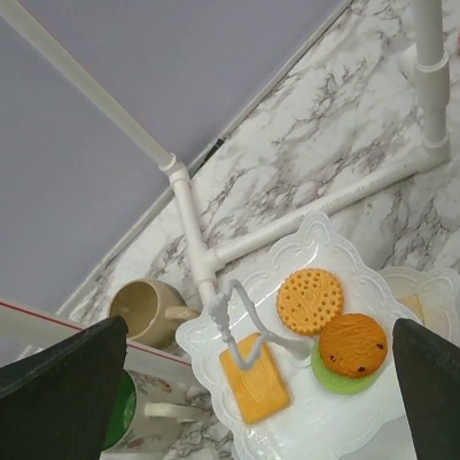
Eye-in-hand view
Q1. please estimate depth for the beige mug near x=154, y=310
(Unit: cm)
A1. 62.2 cm

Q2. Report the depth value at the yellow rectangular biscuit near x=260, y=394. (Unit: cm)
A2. 30.6 cm

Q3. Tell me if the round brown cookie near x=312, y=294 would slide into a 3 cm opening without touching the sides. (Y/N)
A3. N

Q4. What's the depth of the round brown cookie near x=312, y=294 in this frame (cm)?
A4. 31.2 cm

